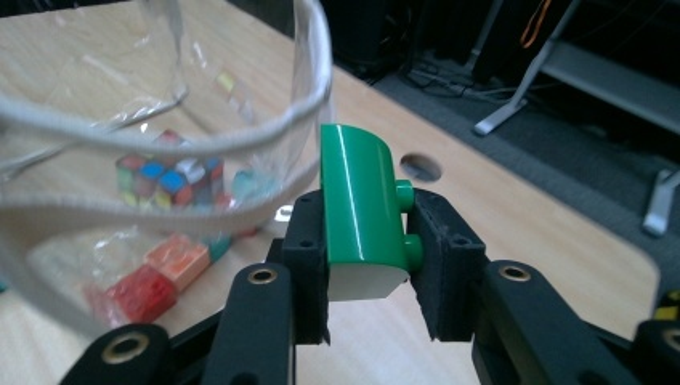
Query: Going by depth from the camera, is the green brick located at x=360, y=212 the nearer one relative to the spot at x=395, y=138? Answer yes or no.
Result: Yes.
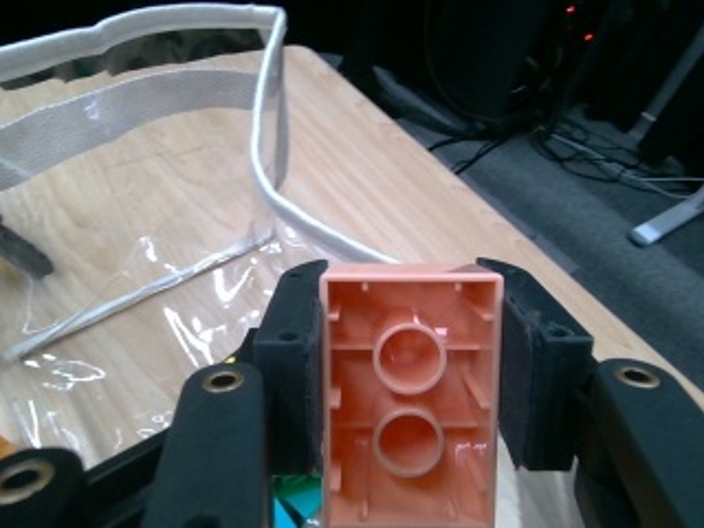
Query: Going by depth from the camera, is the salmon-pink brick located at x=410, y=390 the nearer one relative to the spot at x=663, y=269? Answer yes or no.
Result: Yes.
